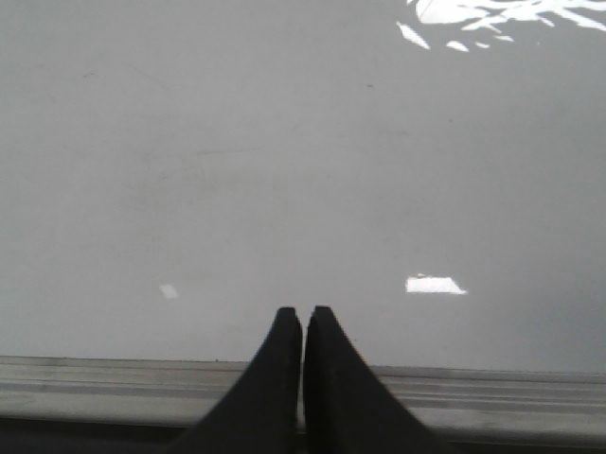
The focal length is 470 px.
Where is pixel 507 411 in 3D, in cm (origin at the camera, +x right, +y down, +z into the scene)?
(6.4, 6.4, 14.9)

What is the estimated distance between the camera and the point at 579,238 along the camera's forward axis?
0.496ft

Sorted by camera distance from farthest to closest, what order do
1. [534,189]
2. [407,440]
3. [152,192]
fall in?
[152,192] → [534,189] → [407,440]

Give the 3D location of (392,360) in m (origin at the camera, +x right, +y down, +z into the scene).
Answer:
(0.030, 0.051, 0.157)

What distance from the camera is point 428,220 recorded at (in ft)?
0.52

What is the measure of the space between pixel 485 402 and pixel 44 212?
17.1cm

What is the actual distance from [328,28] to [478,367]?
12.8 cm

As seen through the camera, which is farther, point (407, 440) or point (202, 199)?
point (202, 199)

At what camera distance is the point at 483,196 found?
15.7cm

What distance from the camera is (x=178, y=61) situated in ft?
0.58

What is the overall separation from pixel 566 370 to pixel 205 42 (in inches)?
6.59

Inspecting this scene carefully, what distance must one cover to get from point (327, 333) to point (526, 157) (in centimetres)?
10.0

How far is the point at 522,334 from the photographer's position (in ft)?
0.50

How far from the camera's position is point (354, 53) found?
0.17 metres

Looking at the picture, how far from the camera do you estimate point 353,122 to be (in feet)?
0.54

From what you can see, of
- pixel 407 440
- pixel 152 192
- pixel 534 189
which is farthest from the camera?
pixel 152 192

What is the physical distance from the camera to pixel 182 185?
0.569 ft

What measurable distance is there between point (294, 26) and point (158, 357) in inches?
5.11

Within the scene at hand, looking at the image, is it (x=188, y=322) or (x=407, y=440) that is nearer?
(x=407, y=440)

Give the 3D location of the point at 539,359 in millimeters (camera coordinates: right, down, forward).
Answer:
(75, 48, 150)

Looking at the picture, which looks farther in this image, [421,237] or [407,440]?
[421,237]

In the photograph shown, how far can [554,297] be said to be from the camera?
15.1cm

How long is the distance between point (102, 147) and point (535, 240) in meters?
0.16
